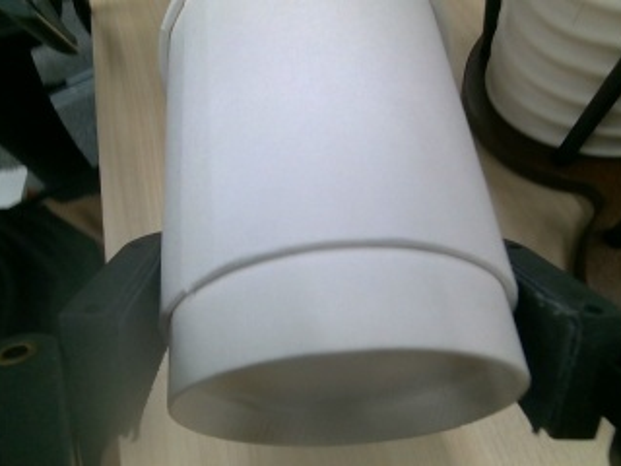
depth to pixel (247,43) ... 6.9 centimeters
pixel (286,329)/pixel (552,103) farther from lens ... Pixel (552,103)
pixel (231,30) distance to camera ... 7.3 centimeters
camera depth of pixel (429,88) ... 7.1 centimeters
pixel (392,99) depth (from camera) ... 6.5 centimeters
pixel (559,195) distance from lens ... 18.6 centimeters
